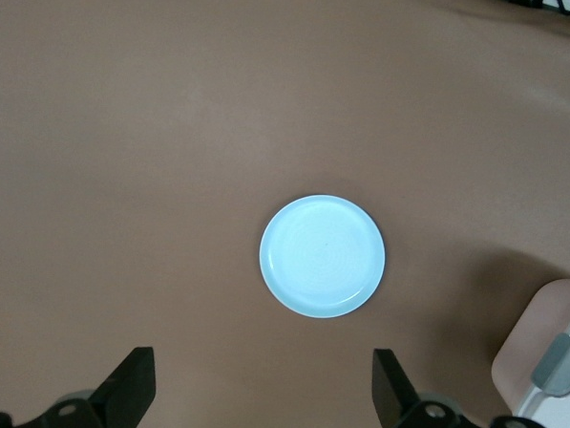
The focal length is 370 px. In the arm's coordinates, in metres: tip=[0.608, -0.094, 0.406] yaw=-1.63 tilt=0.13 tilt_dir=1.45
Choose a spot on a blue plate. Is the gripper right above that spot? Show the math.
Blue plate: pixel (323, 256)
Going straight down, the gripper lands at: (314, 248)
Offset right in the picture ≈ 0.013 m
Offset up in the picture ≈ -0.012 m
Picture right, in the arm's axes = (cos(yaw), sin(yaw)) = (cos(-1.63), sin(-1.63)) = (-0.059, -0.998)
Picture up, in the arm's axes = (-sin(yaw), cos(yaw)) = (0.998, -0.059)
Move = offset right × picture right + offset up × picture up = 0.013 × (-0.059, -0.998) + (-0.012) × (0.998, -0.059) = (-0.013, -0.012) m
New position = tip + move = (0.608, -0.094) + (-0.013, -0.012) = (0.595, -0.106) m
Distance to move = √((-0.013)² + (-0.012)²) = 0.018 m
Lined up (within 0.02 m)? 0.018 < 0.02, so yes
